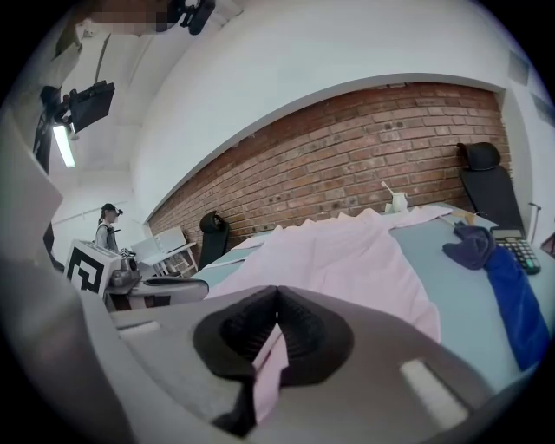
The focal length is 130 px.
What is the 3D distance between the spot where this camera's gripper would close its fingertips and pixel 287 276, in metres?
0.257

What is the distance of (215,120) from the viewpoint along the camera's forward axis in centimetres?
73.0

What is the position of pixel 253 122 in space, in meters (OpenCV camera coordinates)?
(-0.146, -0.567, 0.637)

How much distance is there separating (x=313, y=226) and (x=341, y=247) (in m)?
0.313

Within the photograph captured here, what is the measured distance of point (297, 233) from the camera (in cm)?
65.6

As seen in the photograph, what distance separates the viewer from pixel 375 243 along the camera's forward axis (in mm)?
333

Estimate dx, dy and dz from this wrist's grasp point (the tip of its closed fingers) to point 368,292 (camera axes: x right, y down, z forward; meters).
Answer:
(0.176, 0.081, 0.094)

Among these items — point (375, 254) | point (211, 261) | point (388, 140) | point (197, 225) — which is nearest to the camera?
point (375, 254)

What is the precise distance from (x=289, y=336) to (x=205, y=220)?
3.662 ft

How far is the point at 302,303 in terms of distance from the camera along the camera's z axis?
7.9 centimetres

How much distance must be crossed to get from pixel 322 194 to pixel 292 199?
0.184 meters

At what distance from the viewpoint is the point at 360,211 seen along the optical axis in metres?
0.660

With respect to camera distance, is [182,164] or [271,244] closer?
[271,244]

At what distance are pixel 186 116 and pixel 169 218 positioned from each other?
5.020 feet

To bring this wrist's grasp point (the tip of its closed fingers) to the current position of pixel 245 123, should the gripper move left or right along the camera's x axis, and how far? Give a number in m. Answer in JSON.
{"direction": "left", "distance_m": 0.190}

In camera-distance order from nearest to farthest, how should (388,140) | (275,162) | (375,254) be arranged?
1. (375,254)
2. (388,140)
3. (275,162)

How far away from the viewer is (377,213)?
1.824ft

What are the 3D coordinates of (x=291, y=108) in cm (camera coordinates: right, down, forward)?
(6.8, -61.4, 58.0)

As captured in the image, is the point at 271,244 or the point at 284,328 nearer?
the point at 284,328

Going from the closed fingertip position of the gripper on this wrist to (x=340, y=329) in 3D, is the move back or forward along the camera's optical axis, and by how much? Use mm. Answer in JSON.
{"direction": "back", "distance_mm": 58}

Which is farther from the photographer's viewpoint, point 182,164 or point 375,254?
point 182,164

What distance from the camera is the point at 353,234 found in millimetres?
452

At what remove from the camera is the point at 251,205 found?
95.9 centimetres

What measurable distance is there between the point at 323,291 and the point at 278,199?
679 millimetres

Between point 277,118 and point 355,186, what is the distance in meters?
0.592

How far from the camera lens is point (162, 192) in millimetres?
1354

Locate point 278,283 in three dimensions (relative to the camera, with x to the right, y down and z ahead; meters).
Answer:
(-0.001, 0.160, 0.322)
